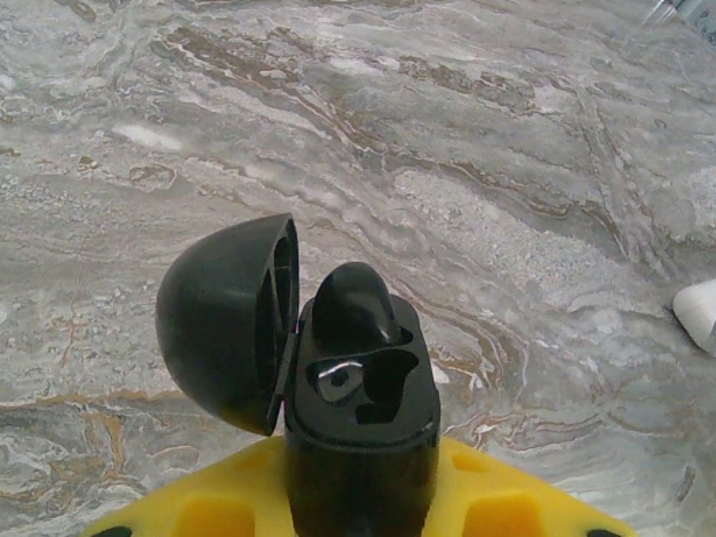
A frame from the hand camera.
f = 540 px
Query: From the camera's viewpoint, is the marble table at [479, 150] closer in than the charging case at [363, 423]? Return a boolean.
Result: False
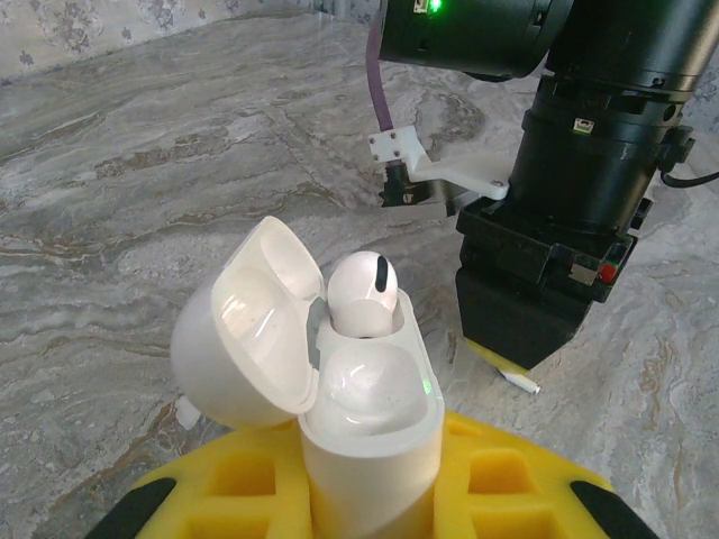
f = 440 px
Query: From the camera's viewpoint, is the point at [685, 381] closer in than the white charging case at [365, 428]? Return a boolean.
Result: False
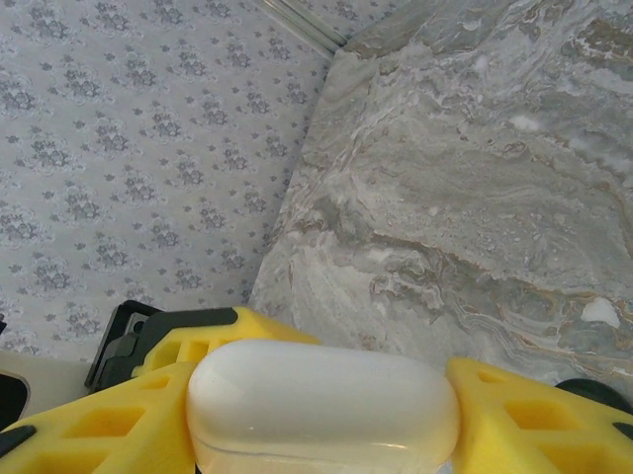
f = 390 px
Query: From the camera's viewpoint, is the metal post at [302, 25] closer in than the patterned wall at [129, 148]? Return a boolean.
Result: False
